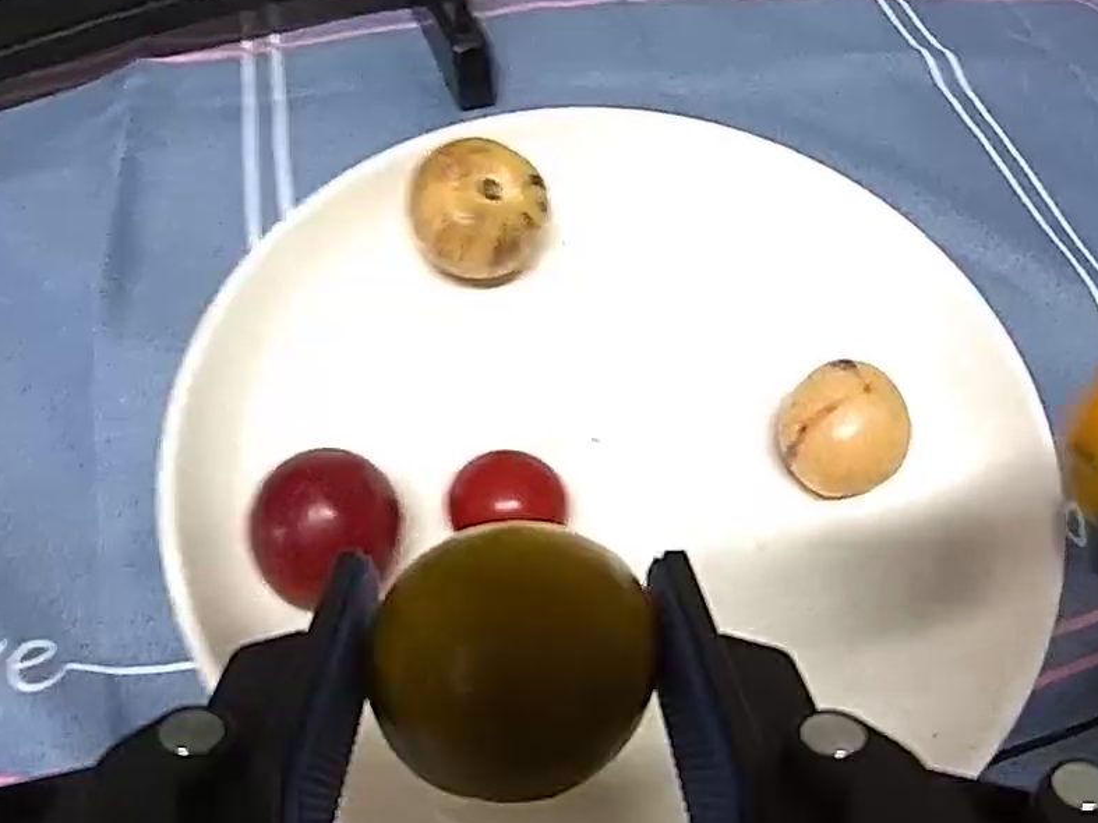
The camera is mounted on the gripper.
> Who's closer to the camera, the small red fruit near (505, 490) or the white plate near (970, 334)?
Pretty sure it's the small red fruit.
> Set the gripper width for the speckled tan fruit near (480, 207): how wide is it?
My estimate is 4.5 cm.
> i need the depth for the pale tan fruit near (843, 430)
Roughly 22.5 cm.
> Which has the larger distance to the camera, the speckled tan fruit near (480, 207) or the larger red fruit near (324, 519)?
Probably the speckled tan fruit.
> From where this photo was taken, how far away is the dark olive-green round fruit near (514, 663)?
9.6 cm.
